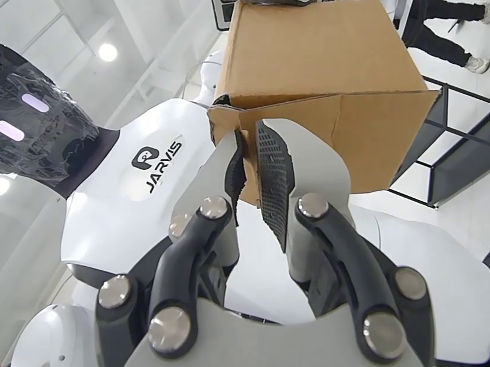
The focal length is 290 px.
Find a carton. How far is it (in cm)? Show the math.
Pixel: (332, 67)
Opposite edges: (214, 104), (436, 97)
Apparent size = sqrt((436 - 214)^2 + (104 - 97)^2) = 222 px
Actual size: about 11.3 cm
Distance from the camera = focal length * actual size / apparent size = 290 * 11.3 / 222 = 14.8 cm
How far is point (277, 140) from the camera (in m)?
0.11
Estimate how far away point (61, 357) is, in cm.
29.3
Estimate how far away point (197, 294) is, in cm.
7.0
